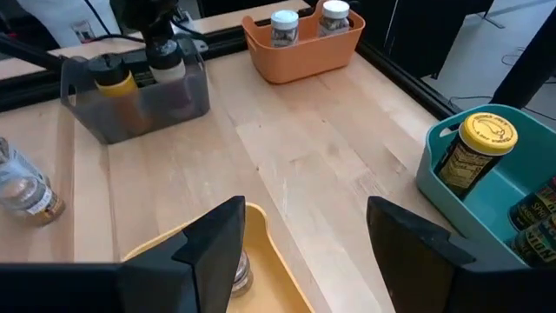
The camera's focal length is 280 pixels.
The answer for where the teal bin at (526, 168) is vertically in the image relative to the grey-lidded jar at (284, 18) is down.
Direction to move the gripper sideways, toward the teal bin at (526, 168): right.
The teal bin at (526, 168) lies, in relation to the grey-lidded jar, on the right side of it in the image.
